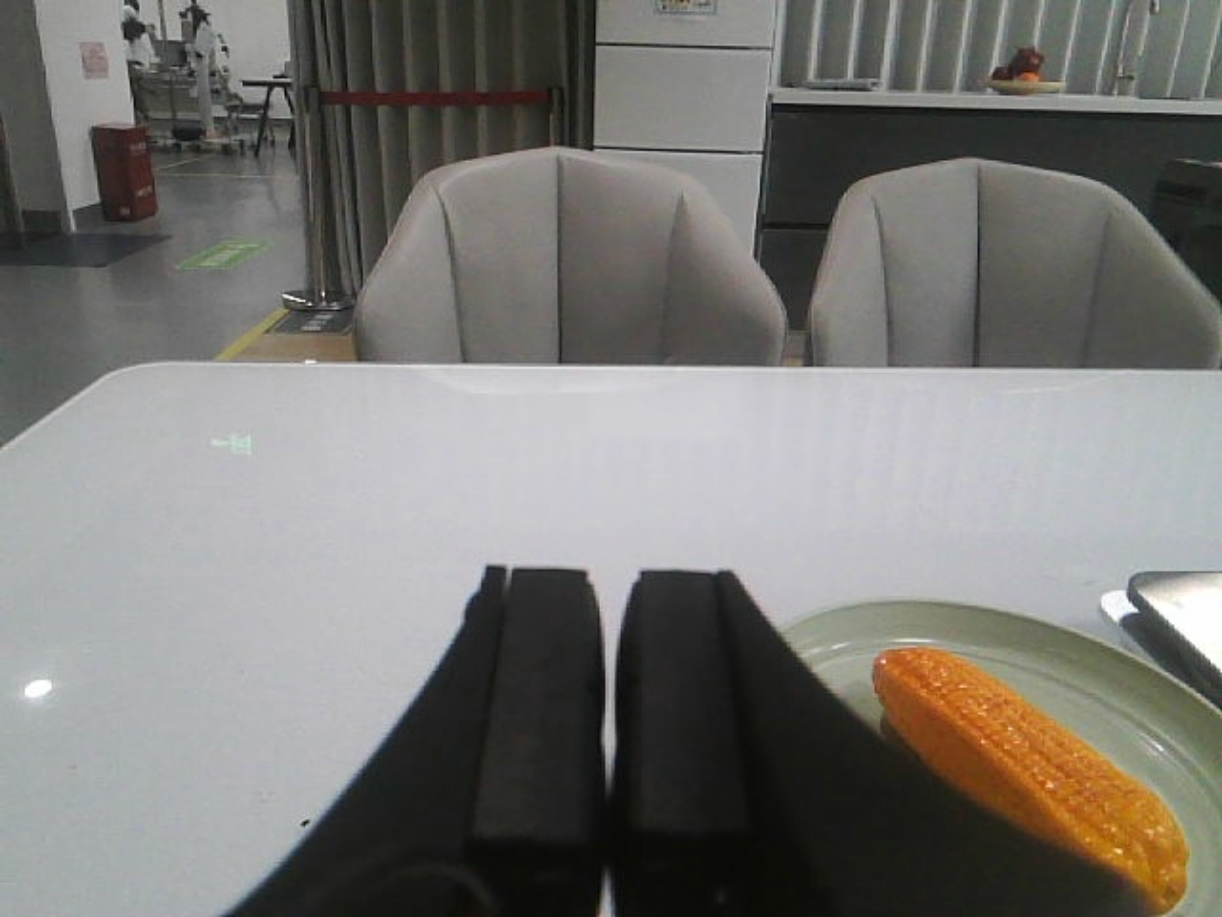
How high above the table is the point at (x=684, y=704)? Roughly 0.208 m
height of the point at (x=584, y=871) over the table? Roughly 0.207 m
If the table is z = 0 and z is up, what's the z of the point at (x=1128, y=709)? Roughly 0.017 m
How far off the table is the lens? Roughly 0.265 m
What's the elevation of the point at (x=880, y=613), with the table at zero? Roughly 0.027 m
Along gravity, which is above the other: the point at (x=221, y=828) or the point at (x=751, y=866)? The point at (x=751, y=866)
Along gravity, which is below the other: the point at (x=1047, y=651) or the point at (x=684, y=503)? The point at (x=684, y=503)
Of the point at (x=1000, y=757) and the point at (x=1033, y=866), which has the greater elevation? The point at (x=1033, y=866)
